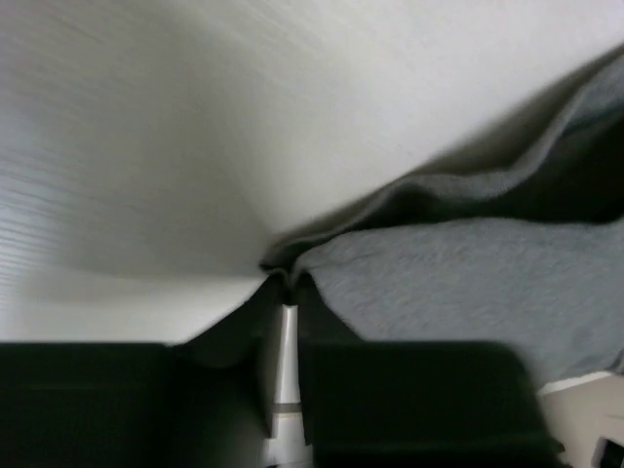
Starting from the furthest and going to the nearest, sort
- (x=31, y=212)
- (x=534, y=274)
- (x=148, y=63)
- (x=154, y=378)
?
(x=534, y=274) > (x=31, y=212) > (x=148, y=63) > (x=154, y=378)

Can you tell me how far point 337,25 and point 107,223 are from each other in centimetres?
8.1

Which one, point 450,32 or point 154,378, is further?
point 450,32

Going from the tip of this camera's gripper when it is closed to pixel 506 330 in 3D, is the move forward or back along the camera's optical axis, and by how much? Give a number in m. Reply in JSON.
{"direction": "forward", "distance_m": 0.030}

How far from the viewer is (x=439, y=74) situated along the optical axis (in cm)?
8.8

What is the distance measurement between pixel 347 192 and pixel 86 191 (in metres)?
0.072

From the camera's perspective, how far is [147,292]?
148 millimetres

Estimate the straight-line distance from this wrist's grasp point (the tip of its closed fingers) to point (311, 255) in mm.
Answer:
21

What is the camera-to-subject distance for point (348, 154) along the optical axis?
0.104 metres

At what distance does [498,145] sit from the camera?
11.2 centimetres

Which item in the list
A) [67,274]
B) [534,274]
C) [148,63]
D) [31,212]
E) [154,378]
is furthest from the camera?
[534,274]

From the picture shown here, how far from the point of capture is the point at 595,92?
9.8 cm

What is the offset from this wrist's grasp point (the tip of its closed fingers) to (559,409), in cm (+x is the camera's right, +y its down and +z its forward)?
(53.1, 33.9, 63.2)

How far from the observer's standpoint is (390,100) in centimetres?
9.2

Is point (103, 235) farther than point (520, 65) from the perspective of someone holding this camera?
Yes

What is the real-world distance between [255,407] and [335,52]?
0.070m

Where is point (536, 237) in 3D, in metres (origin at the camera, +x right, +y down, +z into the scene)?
(0.085, 0.000, 0.140)

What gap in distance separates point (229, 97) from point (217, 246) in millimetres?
58

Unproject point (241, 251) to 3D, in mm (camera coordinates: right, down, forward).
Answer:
(-22, 5, 134)

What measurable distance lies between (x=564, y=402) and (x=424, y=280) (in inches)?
34.09

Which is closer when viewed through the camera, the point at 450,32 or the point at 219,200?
the point at 450,32

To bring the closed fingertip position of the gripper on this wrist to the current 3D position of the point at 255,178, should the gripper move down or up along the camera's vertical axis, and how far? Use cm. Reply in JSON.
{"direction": "up", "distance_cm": 3.3}

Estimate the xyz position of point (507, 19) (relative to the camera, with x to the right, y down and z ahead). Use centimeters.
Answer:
(4.3, -4.6, 8.0)

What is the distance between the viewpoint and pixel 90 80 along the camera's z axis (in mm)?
75

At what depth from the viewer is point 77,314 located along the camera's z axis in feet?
0.497

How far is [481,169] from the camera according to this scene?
12.1 centimetres

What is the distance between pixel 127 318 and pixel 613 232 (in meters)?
0.200
